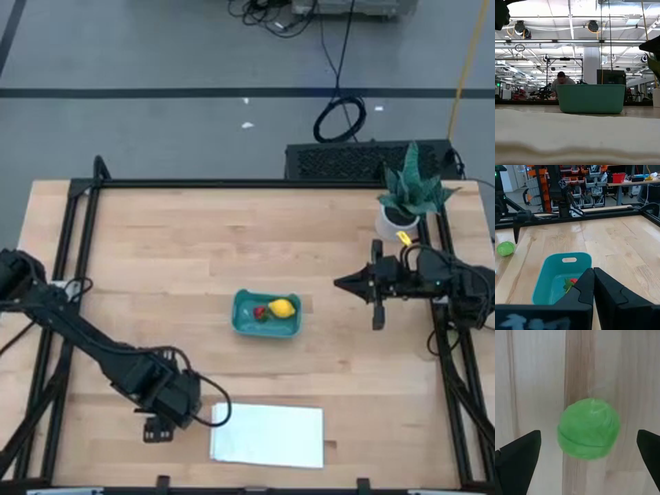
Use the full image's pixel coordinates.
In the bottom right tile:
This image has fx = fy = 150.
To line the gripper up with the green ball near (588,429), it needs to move 0.2 centimeters left.
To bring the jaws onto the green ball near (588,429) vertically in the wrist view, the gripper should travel 0.8 centimeters up.
